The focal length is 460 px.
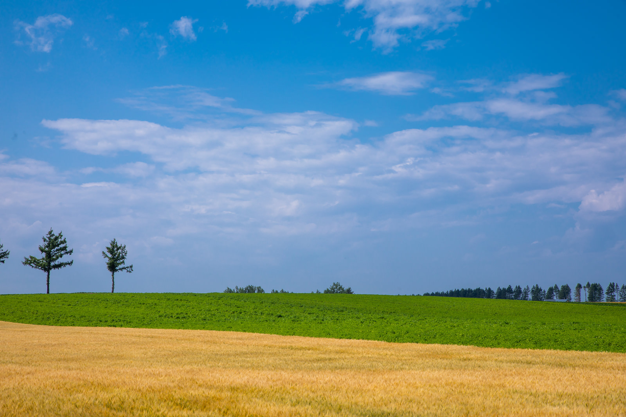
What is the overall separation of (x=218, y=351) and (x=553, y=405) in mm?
15402

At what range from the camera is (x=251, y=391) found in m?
10.6

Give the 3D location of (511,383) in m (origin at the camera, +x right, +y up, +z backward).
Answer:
(5.35, -4.72, -12.35)

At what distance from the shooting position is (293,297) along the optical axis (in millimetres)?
75500

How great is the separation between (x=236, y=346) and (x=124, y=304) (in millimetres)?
39259

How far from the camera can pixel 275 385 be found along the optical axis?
11.3 meters

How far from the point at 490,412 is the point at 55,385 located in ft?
32.7

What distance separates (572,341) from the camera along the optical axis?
28.6 meters

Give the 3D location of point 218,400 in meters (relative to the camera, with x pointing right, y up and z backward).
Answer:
(-1.98, -4.03, -9.62)

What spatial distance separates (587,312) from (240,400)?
215ft

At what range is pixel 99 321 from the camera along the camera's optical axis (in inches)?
1746

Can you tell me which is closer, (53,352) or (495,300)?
(53,352)

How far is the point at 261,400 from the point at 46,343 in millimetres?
19478

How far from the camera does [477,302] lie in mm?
72875

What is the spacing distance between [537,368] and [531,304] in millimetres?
59653

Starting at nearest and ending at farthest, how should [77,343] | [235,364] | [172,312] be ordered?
[235,364], [77,343], [172,312]

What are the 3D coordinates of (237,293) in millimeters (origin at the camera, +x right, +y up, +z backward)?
(-12545, -14101, -75875)

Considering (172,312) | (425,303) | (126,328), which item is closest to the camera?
(126,328)

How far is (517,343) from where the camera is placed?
2867 cm

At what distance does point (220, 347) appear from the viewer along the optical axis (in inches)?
932

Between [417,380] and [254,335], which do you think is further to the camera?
[254,335]

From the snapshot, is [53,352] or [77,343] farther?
[77,343]

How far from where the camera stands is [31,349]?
21375 millimetres
